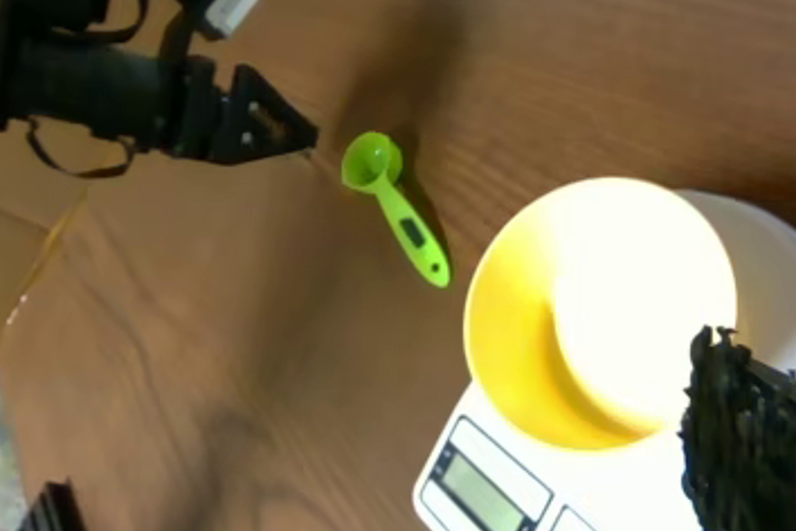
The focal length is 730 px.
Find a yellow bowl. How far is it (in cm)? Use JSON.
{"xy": [601, 286], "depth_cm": 34.5}
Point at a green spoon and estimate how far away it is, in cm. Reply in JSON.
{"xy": [372, 158], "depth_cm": 55.5}
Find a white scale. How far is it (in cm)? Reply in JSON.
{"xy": [545, 514], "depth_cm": 34.4}
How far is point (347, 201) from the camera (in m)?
0.586
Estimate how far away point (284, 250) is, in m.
0.619
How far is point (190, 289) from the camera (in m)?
0.703
